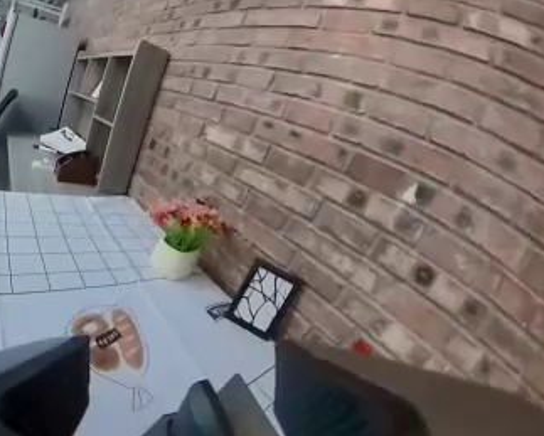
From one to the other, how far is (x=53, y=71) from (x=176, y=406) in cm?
211.1

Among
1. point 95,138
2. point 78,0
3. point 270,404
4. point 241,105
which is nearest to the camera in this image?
point 270,404

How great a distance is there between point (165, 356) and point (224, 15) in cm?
92.5

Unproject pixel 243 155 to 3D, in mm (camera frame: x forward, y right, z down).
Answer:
(647, -68, -159)

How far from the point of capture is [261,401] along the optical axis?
39.5 cm

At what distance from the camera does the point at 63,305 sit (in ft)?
1.044

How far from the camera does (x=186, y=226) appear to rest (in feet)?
1.739

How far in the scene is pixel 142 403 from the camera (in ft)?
0.897

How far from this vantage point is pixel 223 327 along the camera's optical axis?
0.514m

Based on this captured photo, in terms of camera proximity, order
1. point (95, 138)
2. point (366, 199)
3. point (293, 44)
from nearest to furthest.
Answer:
point (366, 199)
point (293, 44)
point (95, 138)

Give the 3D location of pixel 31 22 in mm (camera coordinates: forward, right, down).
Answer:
(932, -1470, -1393)

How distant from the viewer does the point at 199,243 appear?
1.911 ft

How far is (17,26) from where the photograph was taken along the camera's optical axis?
0.869 m

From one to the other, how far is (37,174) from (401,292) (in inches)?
46.65

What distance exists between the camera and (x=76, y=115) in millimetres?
1227

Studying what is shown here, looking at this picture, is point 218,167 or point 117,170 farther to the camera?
point 117,170

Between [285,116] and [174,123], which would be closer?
[285,116]

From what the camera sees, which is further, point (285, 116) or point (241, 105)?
point (241, 105)

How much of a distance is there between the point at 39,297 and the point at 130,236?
0.349 metres

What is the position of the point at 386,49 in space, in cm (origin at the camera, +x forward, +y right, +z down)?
(47.3, 24.9, -32.3)

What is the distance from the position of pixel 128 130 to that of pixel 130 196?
273 millimetres

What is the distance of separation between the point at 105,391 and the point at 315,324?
1.379ft

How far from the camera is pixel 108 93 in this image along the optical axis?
87.8 centimetres
